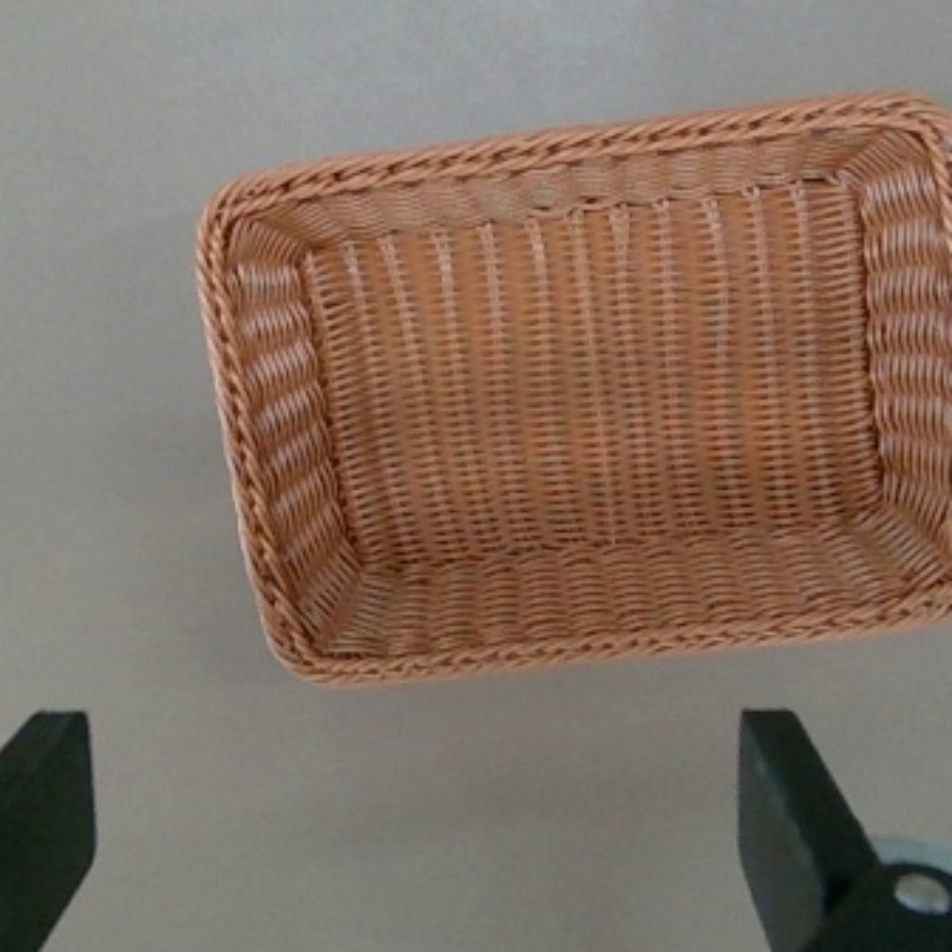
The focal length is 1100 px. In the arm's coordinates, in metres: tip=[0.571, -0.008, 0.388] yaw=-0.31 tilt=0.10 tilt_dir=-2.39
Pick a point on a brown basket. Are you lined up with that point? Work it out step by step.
Brown basket: pixel (613, 392)
Where the gripper would land: (506, 307)
Gap right in the image ~ 0.054 m
Gap up in the image ~ -0.044 m
Image right, in the arm's axes = (cos(yaw), sin(yaw)) = (cos(-0.31), sin(-0.31)) = (0.952, -0.305)
Image up, in the arm's axes = (-sin(yaw), cos(yaw)) = (0.305, 0.952)
Move = gap right * image right + gap up * image up = 0.054 * (0.952, -0.305) + (-0.044) * (0.305, 0.952) = (0.038, -0.058) m
Goal = tip + move = (0.571, -0.008) + (0.038, -0.058) = (0.609, -0.066) m
Distance to move = sqrt(0.038**2 + (-0.058)**2) = 0.069 m
Lined up (within 0.02 m)? 0.069 >= 0.02, so no
